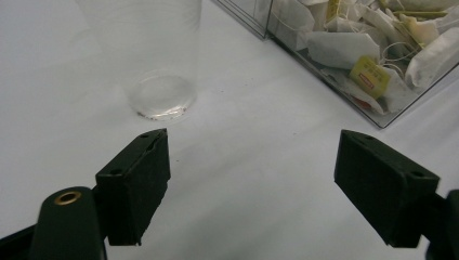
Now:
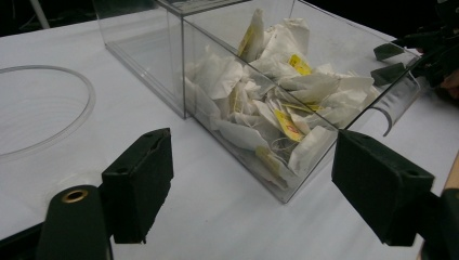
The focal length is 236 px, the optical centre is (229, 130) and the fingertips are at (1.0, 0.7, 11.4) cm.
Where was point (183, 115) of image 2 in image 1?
[262, 35]
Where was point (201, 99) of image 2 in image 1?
[289, 10]
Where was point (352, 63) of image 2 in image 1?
out of view
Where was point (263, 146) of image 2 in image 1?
[371, 55]
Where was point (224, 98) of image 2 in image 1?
[323, 2]
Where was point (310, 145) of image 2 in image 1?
[439, 50]
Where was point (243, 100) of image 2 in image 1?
[348, 3]
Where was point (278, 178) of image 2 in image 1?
[378, 99]
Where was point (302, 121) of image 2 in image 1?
[430, 24]
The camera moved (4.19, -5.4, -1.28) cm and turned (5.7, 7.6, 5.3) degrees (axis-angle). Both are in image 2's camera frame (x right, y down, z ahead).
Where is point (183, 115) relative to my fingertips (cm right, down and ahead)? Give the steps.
Same point in image 1: (262, 35)
Lens distortion: small
Corrected for the turn = (262, 35) rotated by (-5.7, -7.6, -5.3) degrees = (222, 61)
Shift in y = 61 - 115 = -54 px
Pixels from centre = 61 - 130 = -69 px
Depth = (focal length * move down - pixels from centre * move ahead) / shift = (236 * (-5.4) - (-69) * (-1.28)) / (-54) = (-1274.4 - 88.32) / (-54) = -1362.72 / (-54) = 25.2 cm
Right of the camera = (x - centre x) * depth / focal length = (183 - 229) * 25.2 / 236 = -4.9 cm
Down from the camera = (y - centre y) * depth / focal length = (115 - 130) * 25.2 / 236 = -1.6 cm
Offset = (right, down, depth) - fingertips = (-4.9, -1.6, 25.2) - (1.0, 0.7, 11.4) = (-5.9, -2.3, 13.8) cm
Would the fingertips close on that exact spot? no
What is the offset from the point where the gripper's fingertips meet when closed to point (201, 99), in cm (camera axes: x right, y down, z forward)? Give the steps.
Same point in image 1: (289, 10)
Lens distortion: small
Corrected for the turn = (289, 10) rotated by (-5.7, -7.6, -5.3) degrees = (245, 37)
Shift in y = 37 - 99 = -62 px
Pixels from centre = 37 - 130 = -93 px
Depth = (focal length * move down - pixels from centre * move ahead) / shift = (236 * (-5.4) - (-93) * (-1.28)) / (-62) = (-1274.4 - 119.04) / (-62) = -1393.44 / (-62) = 22.5 cm
Right of the camera = (x - centre x) * depth / focal length = (201 - 229) * 22.5 / 236 = -2.7 cm
Down from the camera = (y - centre y) * depth / focal length = (99 - 130) * 22.5 / 236 = -3.0 cm
Offset = (right, down, depth) - fingertips = (-2.7, -3.0, 22.5) - (1.0, 0.7, 11.4) = (-3.7, -3.7, 11.1) cm
Would the fingertips close on that exact spot? no
